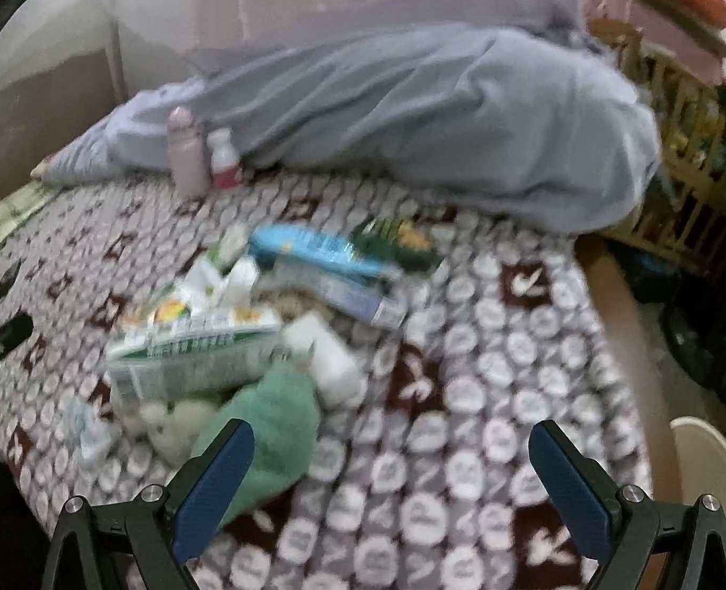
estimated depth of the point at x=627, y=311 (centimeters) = 25.2
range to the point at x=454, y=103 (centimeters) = 27.2
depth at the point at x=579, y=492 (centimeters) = 6.2
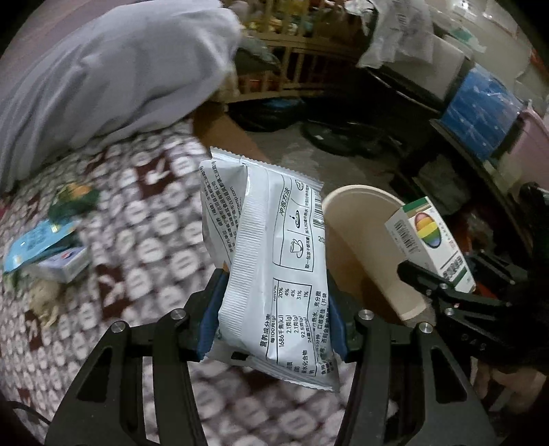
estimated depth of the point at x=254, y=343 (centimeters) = 7.3
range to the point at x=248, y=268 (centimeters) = 8.2
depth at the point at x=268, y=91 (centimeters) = 87.8
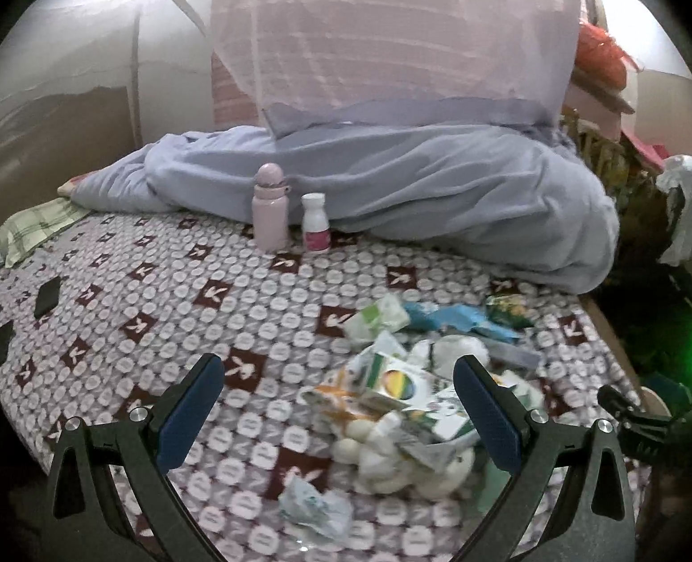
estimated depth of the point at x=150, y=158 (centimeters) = 66.6
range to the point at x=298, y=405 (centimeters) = 26.4
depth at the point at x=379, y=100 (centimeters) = 47.1
